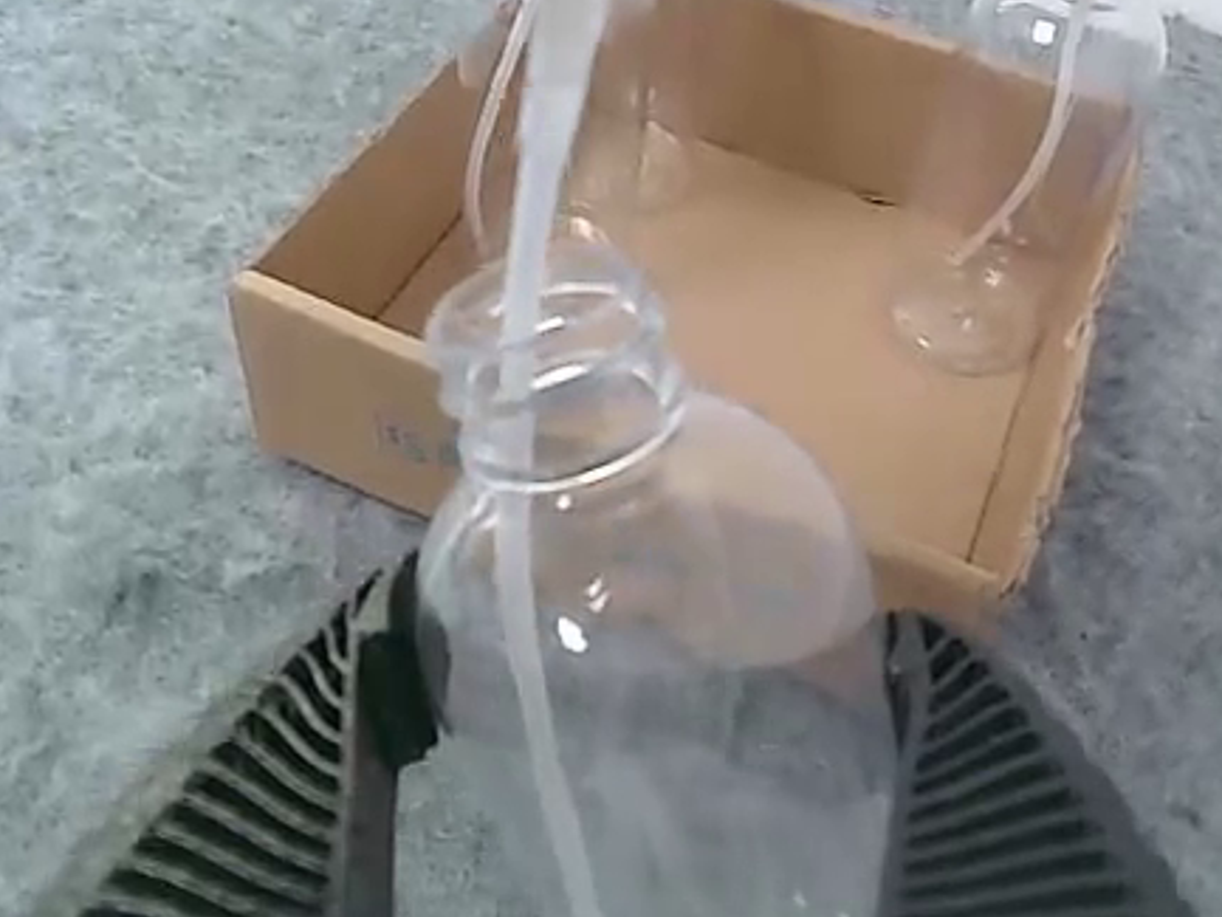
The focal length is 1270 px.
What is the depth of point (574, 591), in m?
0.124
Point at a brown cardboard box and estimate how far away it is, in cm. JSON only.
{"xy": [808, 102], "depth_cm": 34.3}
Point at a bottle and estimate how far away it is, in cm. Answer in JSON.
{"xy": [1065, 26], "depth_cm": 25.5}
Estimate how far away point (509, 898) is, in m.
0.227
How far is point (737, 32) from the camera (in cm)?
33.5
